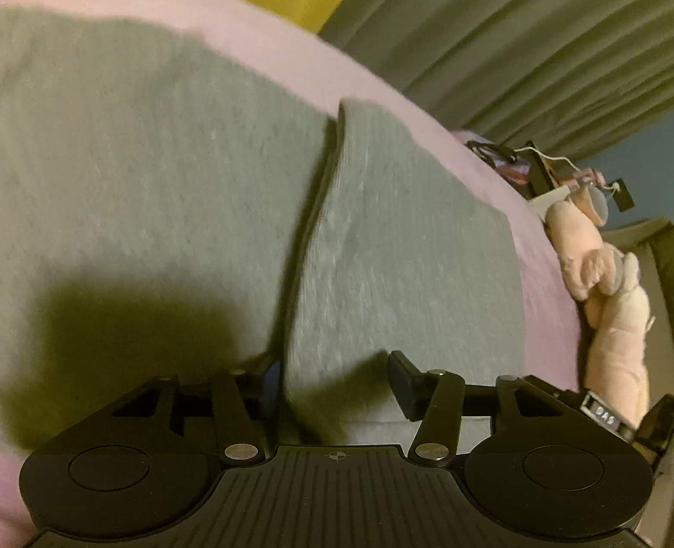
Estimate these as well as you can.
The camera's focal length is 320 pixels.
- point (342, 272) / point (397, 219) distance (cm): 6.1
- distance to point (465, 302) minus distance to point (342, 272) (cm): 6.1
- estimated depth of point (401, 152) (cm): 21.6
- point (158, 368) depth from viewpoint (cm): 11.0
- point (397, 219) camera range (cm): 20.0
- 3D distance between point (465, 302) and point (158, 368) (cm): 20.2
